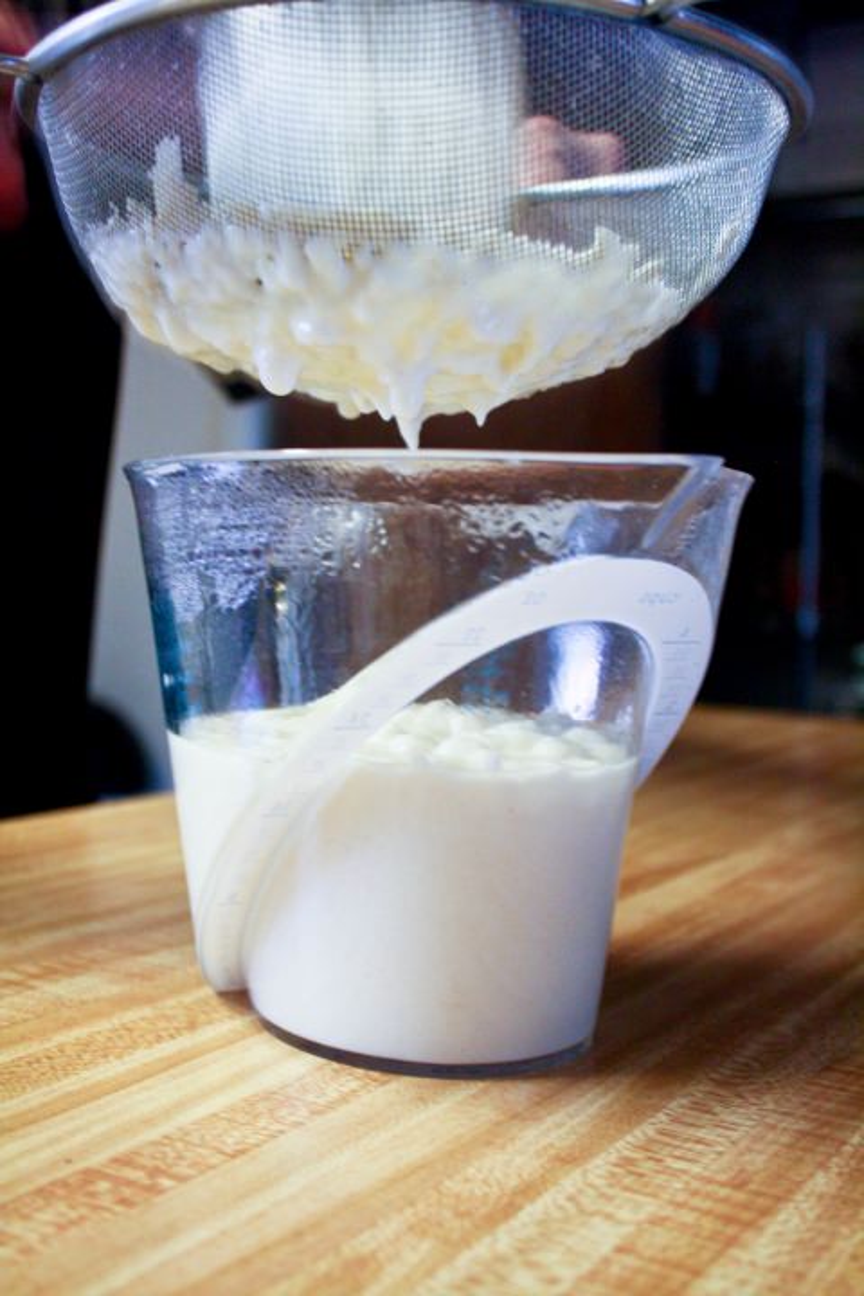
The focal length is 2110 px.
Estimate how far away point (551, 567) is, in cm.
49.4
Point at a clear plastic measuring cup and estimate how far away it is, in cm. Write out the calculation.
Position in the image: (425, 728)
Edges: (360, 1057), (474, 458)
Apparent span = √((474 − 360)² + (1057 − 458)²) = 610 px
True span ≈ 14.9 cm
Depth = focal length × true span / apparent span = 2110 × 14.9 / 610 = 51.5 cm
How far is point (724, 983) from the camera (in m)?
0.59
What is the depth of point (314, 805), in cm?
51.2
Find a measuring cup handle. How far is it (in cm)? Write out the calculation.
Position in the image: (431, 665)
Edges: (197, 917), (679, 567)
Apparent span = √((679 − 197)² + (917 − 567)²) = 596 px
True span ≈ 14.3 cm
Depth = focal length × true span / apparent span = 2110 × 14.3 / 596 = 50.6 cm
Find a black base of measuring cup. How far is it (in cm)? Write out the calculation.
Position in the image: (434, 1068)
Edges: (261, 1021), (578, 1057)
Apparent span = √((578 − 261)² + (1057 − 1021)²) = 319 px
True span ≈ 7.8 cm
Depth = focal length × true span / apparent span = 2110 × 7.8 / 319 = 51.6 cm
